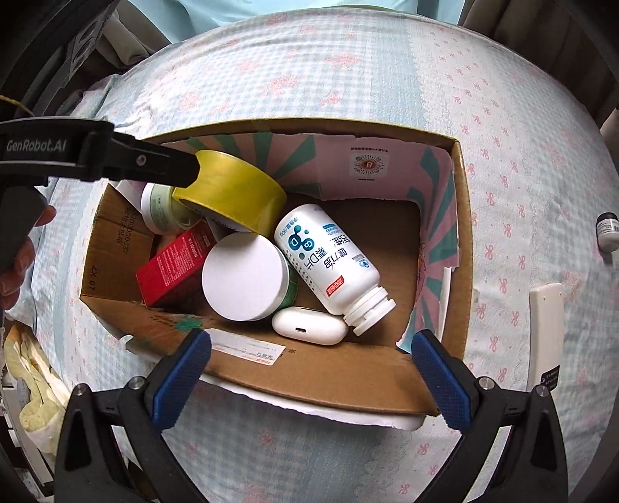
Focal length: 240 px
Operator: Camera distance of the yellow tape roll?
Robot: approximately 6.2 in
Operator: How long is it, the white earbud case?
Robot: approximately 2.2 in
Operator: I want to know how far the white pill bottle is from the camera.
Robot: approximately 6.5 in
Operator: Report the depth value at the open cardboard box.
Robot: approximately 4.3 in
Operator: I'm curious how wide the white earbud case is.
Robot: approximately 1.0 in
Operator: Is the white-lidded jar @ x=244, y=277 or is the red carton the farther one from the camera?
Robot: the red carton
